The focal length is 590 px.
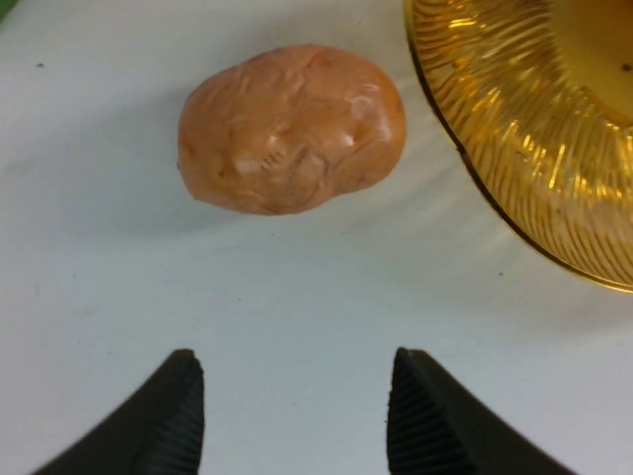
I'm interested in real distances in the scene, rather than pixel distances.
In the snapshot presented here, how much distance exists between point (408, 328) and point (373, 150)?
0.092 metres

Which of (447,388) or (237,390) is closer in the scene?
(447,388)

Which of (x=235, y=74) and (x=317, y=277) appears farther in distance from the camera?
(x=317, y=277)

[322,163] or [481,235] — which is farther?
[481,235]

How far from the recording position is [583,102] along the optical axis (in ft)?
0.921

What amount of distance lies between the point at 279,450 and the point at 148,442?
0.710 ft

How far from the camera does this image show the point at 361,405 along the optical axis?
0.932 feet

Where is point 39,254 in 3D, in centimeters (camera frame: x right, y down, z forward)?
(-13.4, 0.8, 28.3)

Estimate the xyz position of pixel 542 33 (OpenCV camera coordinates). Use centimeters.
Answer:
(10.4, -9.3, 28.2)

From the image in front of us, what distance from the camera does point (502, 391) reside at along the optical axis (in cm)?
28.5

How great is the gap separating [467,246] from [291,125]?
0.111m

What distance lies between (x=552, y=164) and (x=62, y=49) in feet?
0.769

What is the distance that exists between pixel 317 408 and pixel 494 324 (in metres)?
0.092

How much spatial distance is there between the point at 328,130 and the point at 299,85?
0.021 metres

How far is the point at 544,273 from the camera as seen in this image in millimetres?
286

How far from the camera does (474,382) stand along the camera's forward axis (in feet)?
0.935

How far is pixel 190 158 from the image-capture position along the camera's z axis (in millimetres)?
238

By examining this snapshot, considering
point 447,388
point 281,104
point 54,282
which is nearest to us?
point 447,388

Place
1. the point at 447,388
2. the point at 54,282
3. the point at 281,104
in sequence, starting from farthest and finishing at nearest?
the point at 54,282, the point at 281,104, the point at 447,388

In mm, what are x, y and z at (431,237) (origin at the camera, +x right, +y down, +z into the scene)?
(54, 0, 286)

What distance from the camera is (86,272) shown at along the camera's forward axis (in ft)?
0.929

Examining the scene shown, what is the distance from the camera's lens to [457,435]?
84 mm

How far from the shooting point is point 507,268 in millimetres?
286
